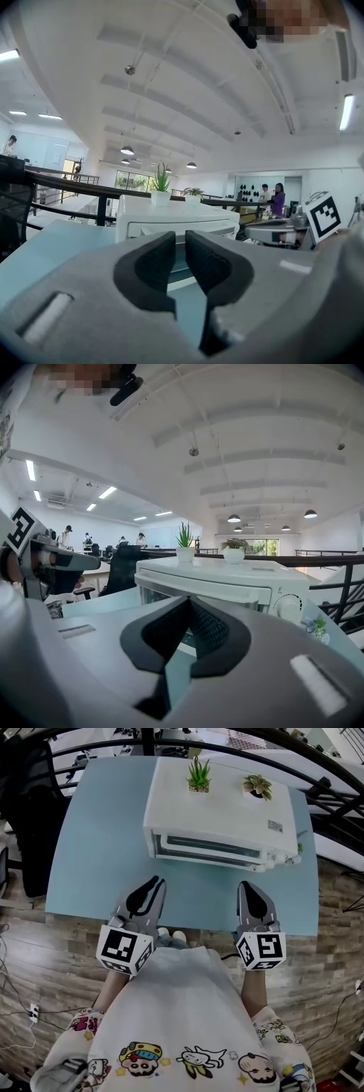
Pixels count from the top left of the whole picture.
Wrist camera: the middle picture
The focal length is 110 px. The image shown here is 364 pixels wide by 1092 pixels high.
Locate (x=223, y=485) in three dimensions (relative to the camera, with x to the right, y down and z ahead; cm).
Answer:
(156.6, -234.5, 358.8)

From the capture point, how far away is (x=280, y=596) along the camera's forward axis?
127 millimetres

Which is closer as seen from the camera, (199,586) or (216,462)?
(199,586)

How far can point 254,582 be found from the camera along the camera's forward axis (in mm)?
155

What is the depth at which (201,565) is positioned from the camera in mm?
279

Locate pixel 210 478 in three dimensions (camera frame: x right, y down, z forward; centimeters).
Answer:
(100.1, -242.0, 337.5)

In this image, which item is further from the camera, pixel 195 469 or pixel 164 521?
pixel 164 521

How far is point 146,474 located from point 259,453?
306.8cm

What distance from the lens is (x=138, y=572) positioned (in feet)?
1.02

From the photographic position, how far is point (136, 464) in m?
1.85

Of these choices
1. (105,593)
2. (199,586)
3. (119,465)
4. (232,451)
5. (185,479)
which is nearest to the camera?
(199,586)

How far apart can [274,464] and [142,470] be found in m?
3.73

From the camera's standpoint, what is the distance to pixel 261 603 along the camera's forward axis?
147mm

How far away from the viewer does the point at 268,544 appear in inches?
185.94

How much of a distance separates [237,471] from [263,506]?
2.43 m

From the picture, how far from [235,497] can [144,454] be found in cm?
386.0

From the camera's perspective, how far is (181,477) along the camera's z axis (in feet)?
10.66

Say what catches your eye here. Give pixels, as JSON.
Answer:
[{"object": "round dial", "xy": [289, 608]}]
